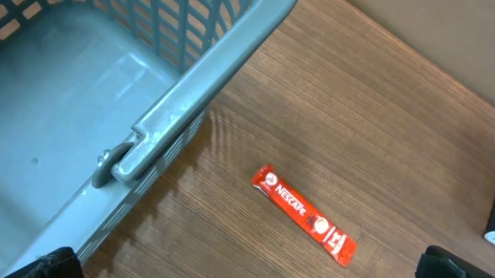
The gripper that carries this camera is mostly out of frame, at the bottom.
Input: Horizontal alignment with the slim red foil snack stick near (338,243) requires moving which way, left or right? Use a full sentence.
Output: To center on the slim red foil snack stick, the arm must translate right.
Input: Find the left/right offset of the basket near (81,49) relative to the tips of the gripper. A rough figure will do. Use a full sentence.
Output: The lateral offset of the basket from the gripper fingertips is 0.20 m to the left.
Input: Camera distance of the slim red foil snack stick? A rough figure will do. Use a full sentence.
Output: Relative to the camera, the slim red foil snack stick sits at a depth of 0.42 m.
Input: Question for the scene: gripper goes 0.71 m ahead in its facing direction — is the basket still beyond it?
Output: No
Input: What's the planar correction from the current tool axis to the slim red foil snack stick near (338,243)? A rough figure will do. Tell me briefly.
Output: Move 0.11 m to the right and 0.22 m down.
